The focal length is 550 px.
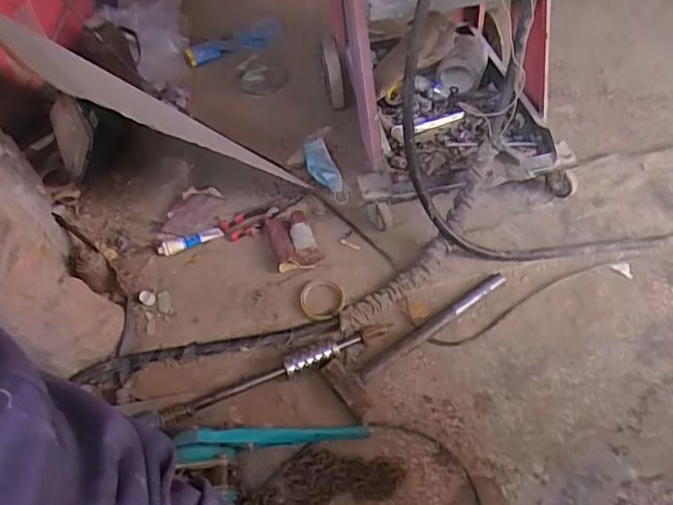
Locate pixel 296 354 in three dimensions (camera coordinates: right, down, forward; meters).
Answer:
(-0.072, 0.184, 0.988)

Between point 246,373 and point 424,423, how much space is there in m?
0.335

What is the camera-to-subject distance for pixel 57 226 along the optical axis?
1.210 meters

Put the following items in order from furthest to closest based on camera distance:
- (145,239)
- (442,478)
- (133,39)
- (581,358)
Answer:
1. (133,39)
2. (145,239)
3. (581,358)
4. (442,478)

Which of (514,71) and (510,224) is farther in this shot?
(510,224)

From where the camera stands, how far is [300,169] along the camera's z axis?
1.384 meters

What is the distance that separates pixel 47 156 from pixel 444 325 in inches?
43.34

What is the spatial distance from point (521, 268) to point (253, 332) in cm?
54.3

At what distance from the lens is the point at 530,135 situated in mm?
1154

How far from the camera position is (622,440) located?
34.92 inches

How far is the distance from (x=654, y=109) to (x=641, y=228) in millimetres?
450

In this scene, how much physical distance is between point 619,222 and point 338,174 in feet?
2.061

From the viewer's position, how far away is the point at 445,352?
1.006 meters

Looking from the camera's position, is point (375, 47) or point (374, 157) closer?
point (374, 157)

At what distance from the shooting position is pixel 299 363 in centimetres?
97.8

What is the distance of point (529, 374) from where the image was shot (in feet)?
3.194

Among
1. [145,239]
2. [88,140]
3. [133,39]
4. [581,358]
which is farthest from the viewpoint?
[133,39]

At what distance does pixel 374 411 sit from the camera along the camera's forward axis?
0.952m

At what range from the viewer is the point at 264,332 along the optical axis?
1059 mm

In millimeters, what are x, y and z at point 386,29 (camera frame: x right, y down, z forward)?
(125, -561, 1385)

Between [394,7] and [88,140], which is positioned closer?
[394,7]

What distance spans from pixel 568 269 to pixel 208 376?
732mm

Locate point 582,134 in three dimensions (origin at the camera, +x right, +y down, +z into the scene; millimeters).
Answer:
(619, -298, 1386)
